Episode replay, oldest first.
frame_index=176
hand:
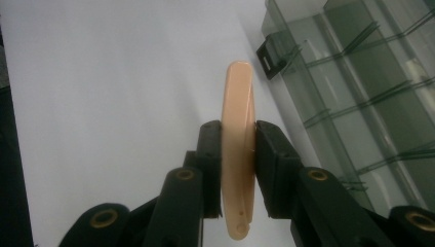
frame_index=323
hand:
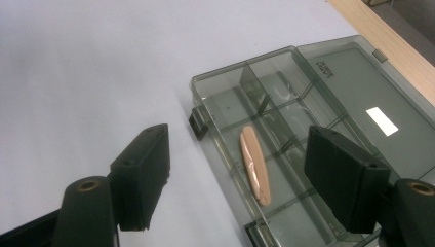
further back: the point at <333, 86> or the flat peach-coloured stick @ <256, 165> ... the point at <333, 86>
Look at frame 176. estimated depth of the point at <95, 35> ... 19.9cm
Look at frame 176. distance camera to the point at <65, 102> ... 18.4cm
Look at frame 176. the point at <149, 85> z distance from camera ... 18.9cm
